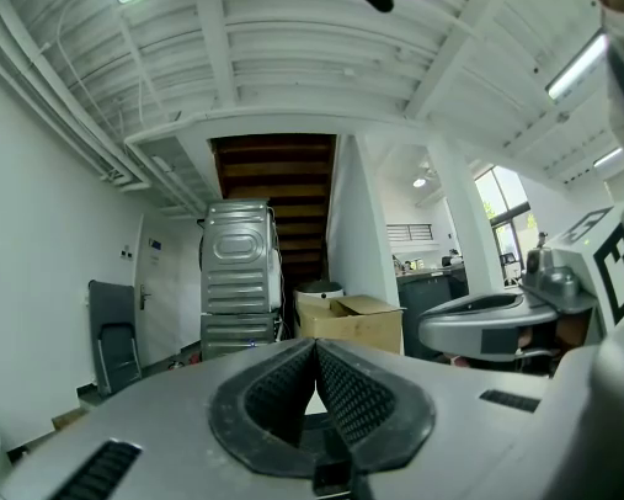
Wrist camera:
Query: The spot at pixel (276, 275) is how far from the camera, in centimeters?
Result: 130.9 cm
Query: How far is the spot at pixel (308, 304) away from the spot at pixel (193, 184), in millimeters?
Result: 2318 mm
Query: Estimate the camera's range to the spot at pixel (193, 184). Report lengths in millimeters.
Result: 2288 mm
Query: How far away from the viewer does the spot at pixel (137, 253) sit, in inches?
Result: 74.5 in
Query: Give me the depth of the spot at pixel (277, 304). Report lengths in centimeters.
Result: 124.3 cm
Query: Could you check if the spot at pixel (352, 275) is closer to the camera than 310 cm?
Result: yes
